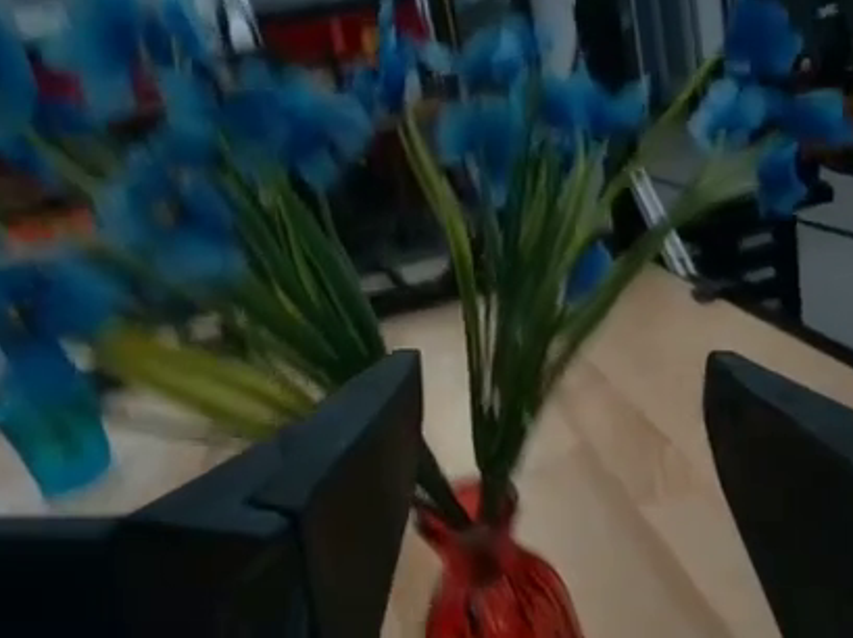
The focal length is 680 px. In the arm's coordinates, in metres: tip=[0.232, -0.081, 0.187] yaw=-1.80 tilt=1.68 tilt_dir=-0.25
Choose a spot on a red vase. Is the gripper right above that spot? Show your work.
Red vase: at (499, 586)
Where the gripper would land: below the picture
Offset right in the picture: about -0.036 m
Offset up in the picture: about 0.107 m
Picture right, in the arm's axes = (cos(yaw), sin(yaw)) = (cos(-1.80), sin(-1.80)) = (-0.227, -0.974)
Picture up, in the arm's axes = (-sin(yaw), cos(yaw)) = (0.974, -0.227)
Move = offset right * picture right + offset up * picture up = -0.036 * (-0.227, -0.974) + 0.107 * (0.974, -0.227) = (0.112, 0.011) m
Goal = tip + move = (0.232, -0.081) + (0.112, 0.011) = (0.344, -0.070) m
Distance to move = sqrt(0.112^2 + 0.011^2) = 0.113 m
Lined up (within 0.02 m)? 0.113 >= 0.02, so no
